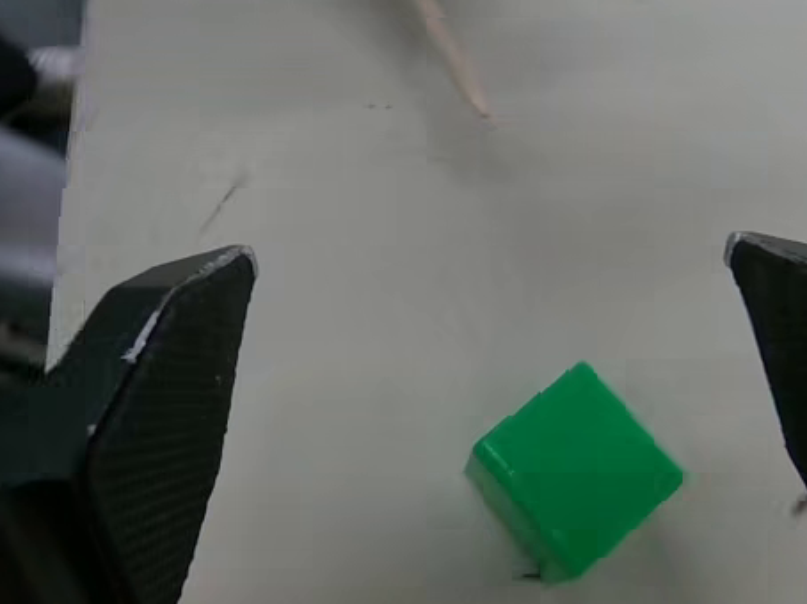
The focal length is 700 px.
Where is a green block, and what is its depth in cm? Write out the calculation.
Pixel: (571, 469)
Edges: (507, 527), (635, 420)
Apparent size = sqrt((635 - 507)^2 + (527 - 420)^2) = 167 px
Real size: about 3.1 cm
Distance from the camera = focal length * real size / apparent size = 700 * 3.1 / 167 = 13.0 cm
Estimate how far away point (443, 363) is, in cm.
15.5
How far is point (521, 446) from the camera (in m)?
0.123
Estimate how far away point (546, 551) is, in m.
0.119
